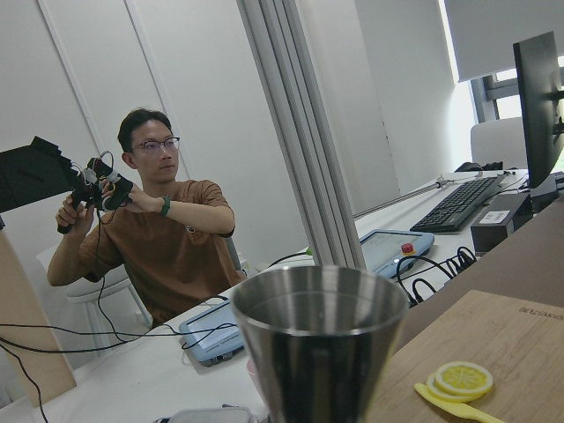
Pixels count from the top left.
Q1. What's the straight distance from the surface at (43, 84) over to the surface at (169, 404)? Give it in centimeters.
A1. About 186.2 centimeters.

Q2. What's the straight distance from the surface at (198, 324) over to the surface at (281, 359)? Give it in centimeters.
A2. About 82.4 centimeters.

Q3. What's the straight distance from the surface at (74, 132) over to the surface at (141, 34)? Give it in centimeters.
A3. About 65.8 centimeters.

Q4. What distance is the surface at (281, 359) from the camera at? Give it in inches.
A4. About 8.5 inches.

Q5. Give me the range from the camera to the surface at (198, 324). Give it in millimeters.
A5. About 990 millimeters.

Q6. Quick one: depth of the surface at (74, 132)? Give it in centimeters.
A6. About 210.6 centimeters.

